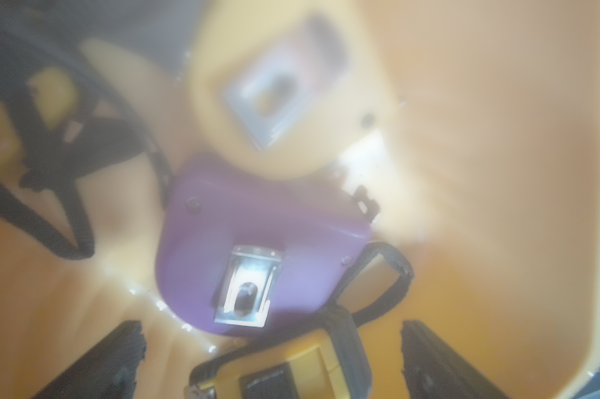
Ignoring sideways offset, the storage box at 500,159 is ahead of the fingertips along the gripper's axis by one centimetre.
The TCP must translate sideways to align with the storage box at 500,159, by seven centimetres to the right.
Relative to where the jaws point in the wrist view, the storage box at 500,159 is six centimetres up.
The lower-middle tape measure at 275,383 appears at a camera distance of ten centimetres.
